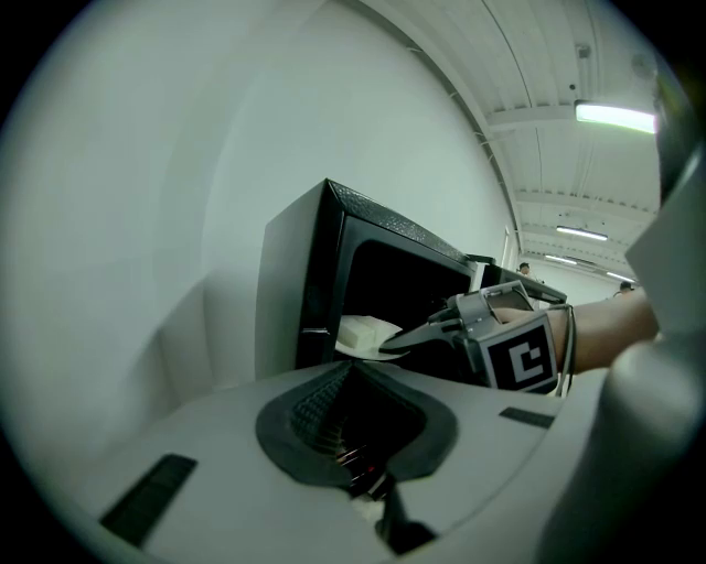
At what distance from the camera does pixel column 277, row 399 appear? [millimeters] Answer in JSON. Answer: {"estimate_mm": 61}
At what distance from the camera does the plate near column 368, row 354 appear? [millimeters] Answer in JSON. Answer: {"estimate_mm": 203}
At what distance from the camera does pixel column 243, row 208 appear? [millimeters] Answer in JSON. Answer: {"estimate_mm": 407}
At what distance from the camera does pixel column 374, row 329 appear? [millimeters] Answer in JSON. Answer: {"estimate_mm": 227}
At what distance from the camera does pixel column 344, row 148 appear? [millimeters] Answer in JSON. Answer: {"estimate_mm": 544}
